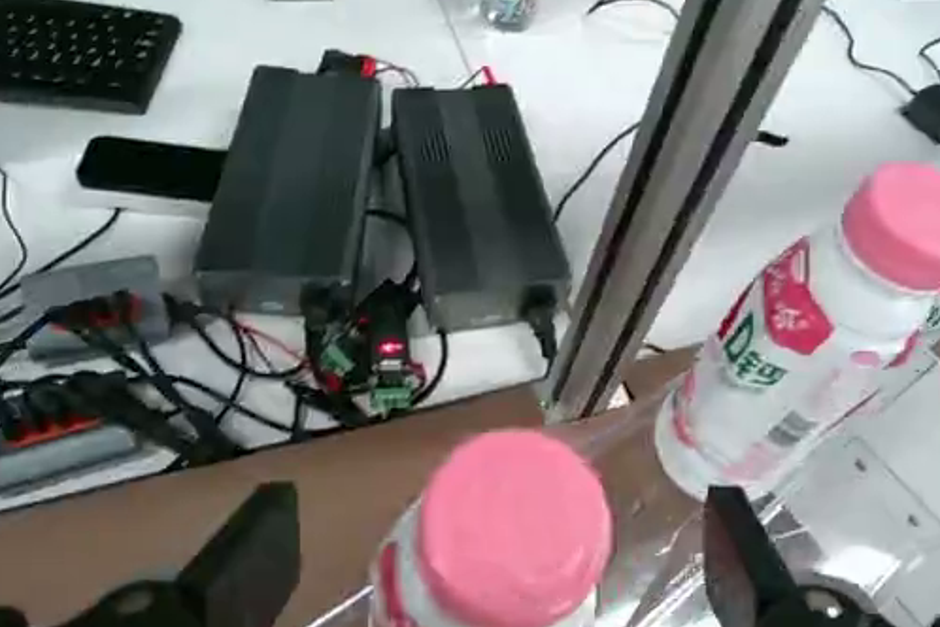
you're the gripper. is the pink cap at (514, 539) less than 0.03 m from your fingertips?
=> yes
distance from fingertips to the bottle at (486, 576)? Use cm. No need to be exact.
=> Roughly 2 cm.
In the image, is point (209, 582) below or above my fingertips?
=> Below.
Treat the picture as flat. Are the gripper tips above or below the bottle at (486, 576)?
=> Above.
